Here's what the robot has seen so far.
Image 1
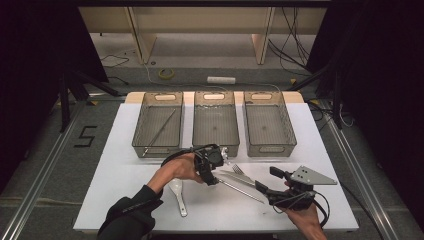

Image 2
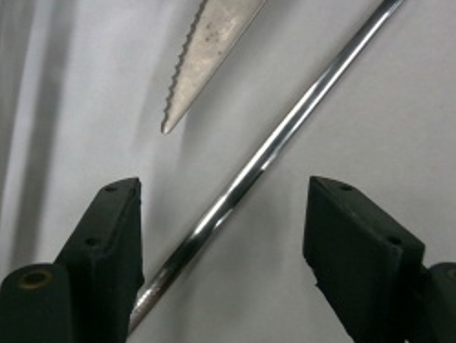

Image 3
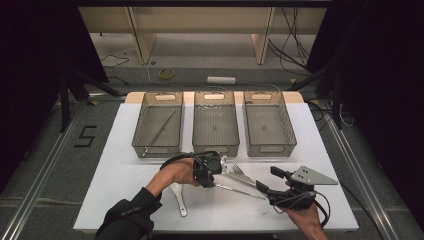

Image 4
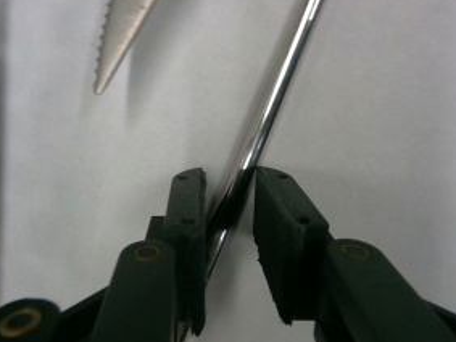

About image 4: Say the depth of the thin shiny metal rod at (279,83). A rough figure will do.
0.11 m
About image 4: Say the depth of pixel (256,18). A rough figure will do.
0.11 m
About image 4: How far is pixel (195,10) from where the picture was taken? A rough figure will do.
0.11 m
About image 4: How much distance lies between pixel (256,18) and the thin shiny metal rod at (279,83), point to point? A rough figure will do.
0.02 m
